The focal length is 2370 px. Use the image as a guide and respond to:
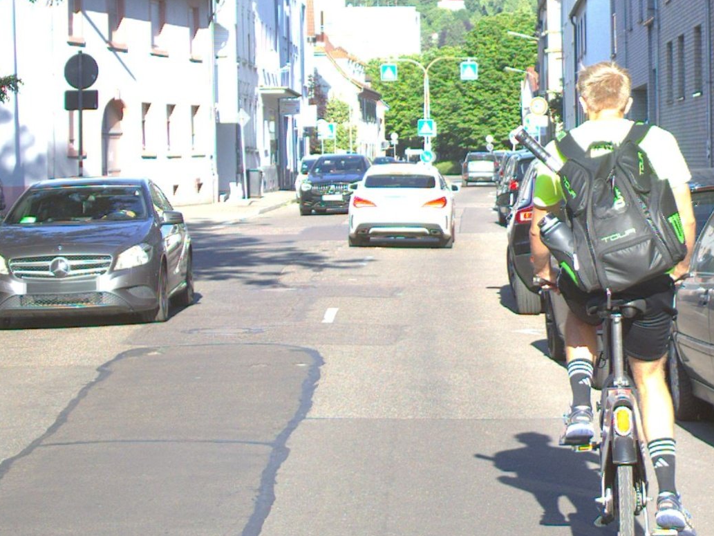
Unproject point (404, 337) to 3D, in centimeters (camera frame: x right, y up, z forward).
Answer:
(41, -59, 2058)

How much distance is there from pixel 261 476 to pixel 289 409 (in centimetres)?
312

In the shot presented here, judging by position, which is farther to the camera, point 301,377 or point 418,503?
point 301,377

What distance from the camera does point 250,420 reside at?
554 inches

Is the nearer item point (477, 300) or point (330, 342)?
point (330, 342)

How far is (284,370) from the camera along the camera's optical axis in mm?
17238

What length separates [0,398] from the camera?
16071mm

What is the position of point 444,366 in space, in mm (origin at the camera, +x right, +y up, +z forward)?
(659, -736, 17849)

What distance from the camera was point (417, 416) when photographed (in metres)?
14.4

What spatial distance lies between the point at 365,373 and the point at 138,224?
20.5ft

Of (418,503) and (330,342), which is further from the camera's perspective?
(330,342)

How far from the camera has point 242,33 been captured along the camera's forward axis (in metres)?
78.1

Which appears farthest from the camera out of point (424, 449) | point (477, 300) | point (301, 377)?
point (477, 300)

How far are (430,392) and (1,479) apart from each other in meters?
4.53

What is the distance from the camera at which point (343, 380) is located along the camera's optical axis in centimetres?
1661

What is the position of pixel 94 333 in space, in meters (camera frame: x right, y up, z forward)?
(-2.36, -0.58, 21.38)

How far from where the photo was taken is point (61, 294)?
2270cm

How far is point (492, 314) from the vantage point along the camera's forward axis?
2395cm

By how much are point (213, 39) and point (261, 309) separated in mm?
51034

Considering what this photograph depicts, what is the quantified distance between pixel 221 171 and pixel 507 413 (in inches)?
2367

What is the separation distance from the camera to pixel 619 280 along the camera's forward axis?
7.85 metres

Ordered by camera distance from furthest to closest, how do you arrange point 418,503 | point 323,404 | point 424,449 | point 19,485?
1. point 323,404
2. point 424,449
3. point 19,485
4. point 418,503

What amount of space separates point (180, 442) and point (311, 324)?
887 centimetres
